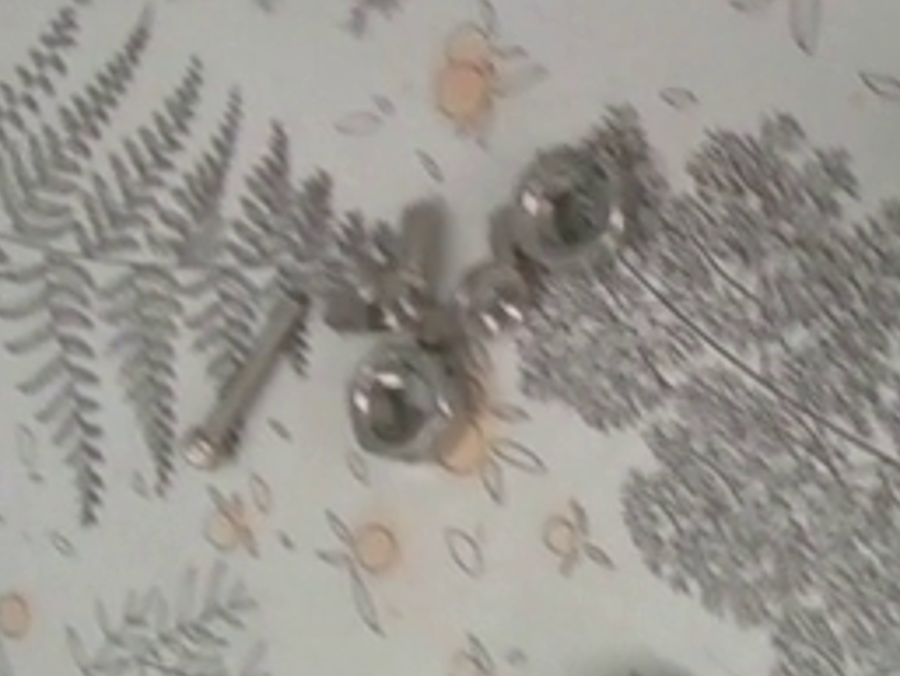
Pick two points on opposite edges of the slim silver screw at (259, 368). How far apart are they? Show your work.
True size ≈ 3.6 cm
Opposite edges: (200, 463), (304, 297)
Size in pixels = √((304 − 200)² + (463 − 297)²) = 196 px
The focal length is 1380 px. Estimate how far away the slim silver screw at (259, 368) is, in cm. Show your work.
Distance from the camera = focal length × true size ÷ size in pixels = 1380 × 3.6 ÷ 196 = 25.3 cm
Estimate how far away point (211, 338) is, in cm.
25.9
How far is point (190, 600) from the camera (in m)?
0.252
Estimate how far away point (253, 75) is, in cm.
26.2
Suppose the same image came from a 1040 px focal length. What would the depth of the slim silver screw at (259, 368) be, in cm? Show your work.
Distance from the camera = focal length × true size ÷ size in pixels = 1040 × 3.6 ÷ 196 = 19.1 cm
